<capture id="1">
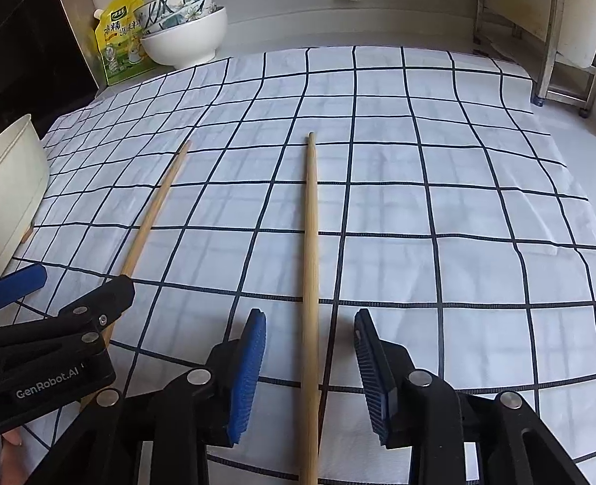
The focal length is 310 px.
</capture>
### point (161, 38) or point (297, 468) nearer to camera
Point (297, 468)

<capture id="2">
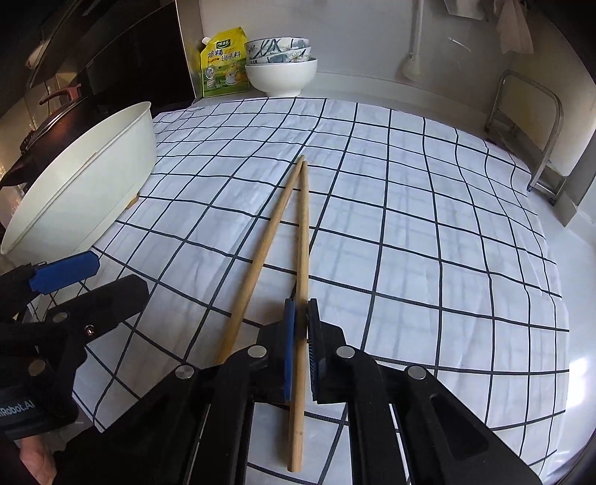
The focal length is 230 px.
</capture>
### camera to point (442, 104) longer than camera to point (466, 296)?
Yes

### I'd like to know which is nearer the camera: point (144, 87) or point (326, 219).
Point (326, 219)

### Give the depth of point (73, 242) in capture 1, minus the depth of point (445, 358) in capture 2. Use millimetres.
85 mm

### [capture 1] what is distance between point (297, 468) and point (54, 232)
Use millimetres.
258 mm

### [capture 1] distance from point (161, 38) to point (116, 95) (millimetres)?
104 mm

